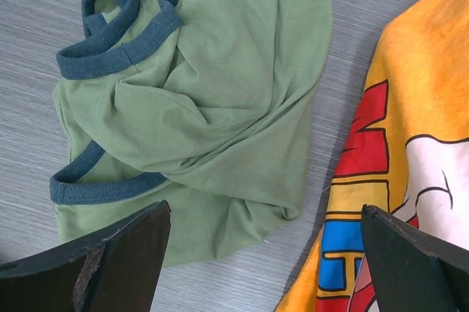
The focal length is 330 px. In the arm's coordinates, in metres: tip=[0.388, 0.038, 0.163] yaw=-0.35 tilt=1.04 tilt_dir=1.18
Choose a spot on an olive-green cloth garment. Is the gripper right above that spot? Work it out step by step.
Olive-green cloth garment: at (185, 91)
Going straight down, the gripper lands at: (257, 219)
Offset right in the image ~ -0.056 m
Offset up in the image ~ 0.095 m
Image right, in the arm's axes = (cos(yaw), sin(yaw)) = (cos(-0.35), sin(-0.35)) = (0.939, -0.343)
Image up, in the arm's axes = (-sin(yaw), cos(yaw)) = (0.343, 0.939)
Move = offset right * image right + offset up * image up = -0.056 * (0.939, -0.343) + 0.095 * (0.343, 0.939) = (-0.020, 0.108) m
Goal = tip + move = (0.388, 0.038) + (-0.020, 0.108) = (0.368, 0.146) m
Length of the move = sqrt((-0.020)**2 + 0.108**2) = 0.110 m
Lined up (within 0.02 m)? 0.110 >= 0.02, so no
